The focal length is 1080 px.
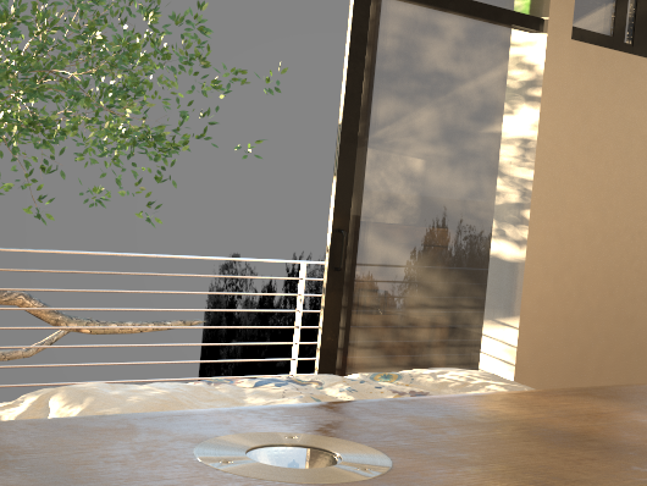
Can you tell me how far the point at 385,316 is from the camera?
15.0 ft

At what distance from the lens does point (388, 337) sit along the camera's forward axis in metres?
4.61

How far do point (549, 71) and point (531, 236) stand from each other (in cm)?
78

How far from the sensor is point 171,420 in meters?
0.86

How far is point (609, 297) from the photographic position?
5.33 meters

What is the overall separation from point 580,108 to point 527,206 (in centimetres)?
57

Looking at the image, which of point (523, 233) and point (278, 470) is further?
point (523, 233)

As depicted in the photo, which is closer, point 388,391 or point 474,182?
point 388,391

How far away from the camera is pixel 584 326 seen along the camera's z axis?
5243 mm

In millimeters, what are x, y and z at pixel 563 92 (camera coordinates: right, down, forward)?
(1137, -715, 5011)

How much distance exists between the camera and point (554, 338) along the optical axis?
5.13 m

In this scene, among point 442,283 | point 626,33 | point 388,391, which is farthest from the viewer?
point 626,33

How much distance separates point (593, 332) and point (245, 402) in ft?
9.35

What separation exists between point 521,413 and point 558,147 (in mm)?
4182

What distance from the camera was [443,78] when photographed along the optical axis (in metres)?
4.64

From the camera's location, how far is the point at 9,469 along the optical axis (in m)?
0.70

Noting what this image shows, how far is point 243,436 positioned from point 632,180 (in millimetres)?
4832

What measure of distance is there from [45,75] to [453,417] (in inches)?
290

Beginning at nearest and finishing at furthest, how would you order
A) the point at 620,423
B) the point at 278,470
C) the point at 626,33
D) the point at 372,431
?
1. the point at 278,470
2. the point at 372,431
3. the point at 620,423
4. the point at 626,33

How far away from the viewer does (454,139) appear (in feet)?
15.4

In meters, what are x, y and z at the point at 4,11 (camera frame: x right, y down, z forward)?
(-2.08, -1.52, 7.29)

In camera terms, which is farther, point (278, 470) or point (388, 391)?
point (388, 391)

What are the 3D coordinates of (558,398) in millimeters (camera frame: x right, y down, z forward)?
(240, 159, 1091)
